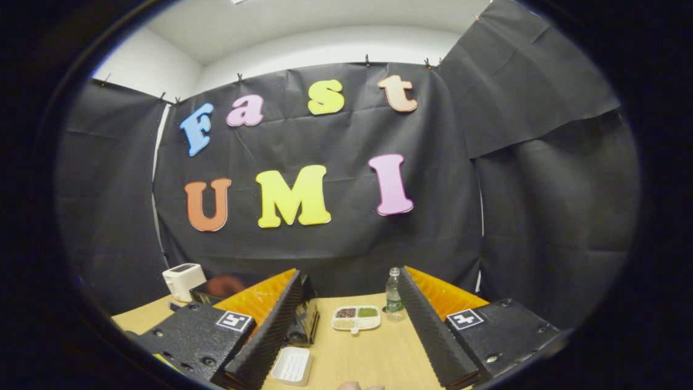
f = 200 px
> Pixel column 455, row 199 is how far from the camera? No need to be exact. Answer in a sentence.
The estimated depth of pixel column 455, row 199 from the camera is 87cm.
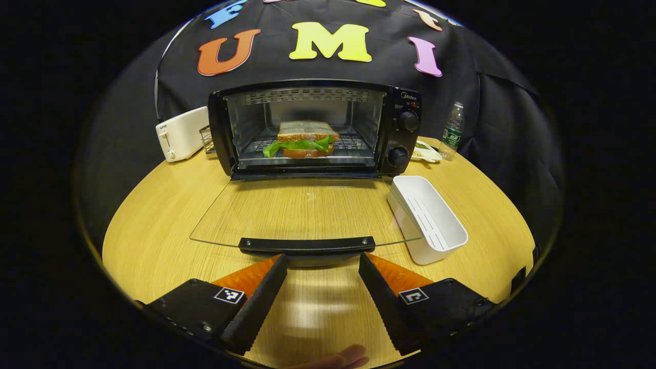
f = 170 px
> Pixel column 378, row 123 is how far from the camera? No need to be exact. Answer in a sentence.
The estimated depth of pixel column 378, row 123 from the camera is 25cm.
